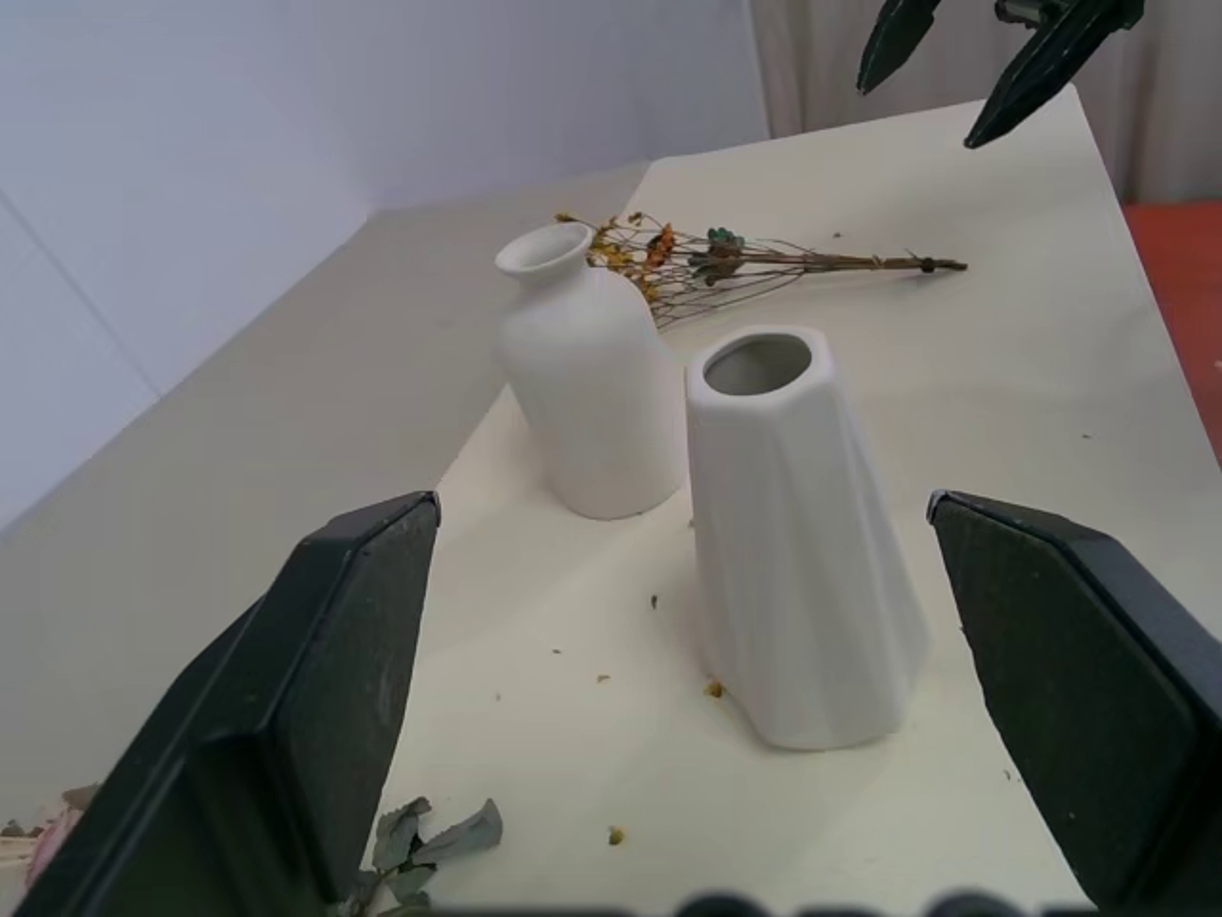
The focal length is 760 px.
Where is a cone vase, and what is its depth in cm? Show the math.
Position in the image: (793, 554)
Edges: (697, 573), (885, 508)
Apparent span = √((885 − 697)² + (573 − 508)²) = 199 px
True span ≈ 6.3 cm
Depth = focal length × true span / apparent span = 760 × 6.3 / 199 = 24.1 cm
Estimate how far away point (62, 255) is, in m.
0.66
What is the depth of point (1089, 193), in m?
0.51
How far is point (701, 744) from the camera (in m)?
0.29
